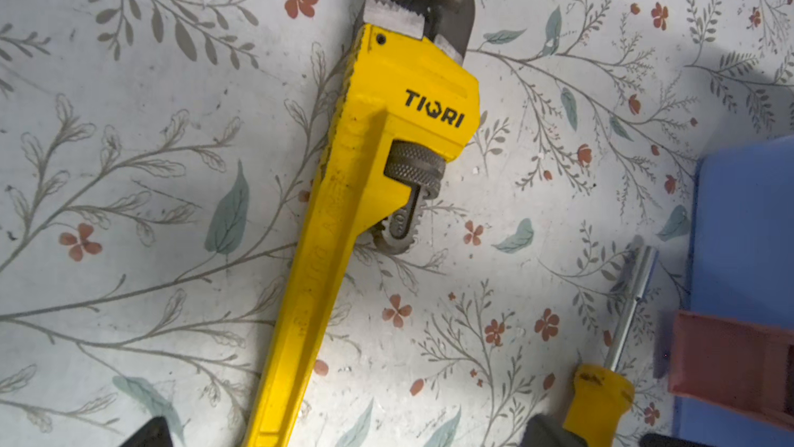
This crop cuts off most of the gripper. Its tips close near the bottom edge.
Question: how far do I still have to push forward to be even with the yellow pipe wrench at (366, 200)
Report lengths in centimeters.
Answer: ~7.2 cm

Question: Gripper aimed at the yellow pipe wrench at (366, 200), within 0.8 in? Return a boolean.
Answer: false

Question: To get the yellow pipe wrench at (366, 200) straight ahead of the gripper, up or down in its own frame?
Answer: up

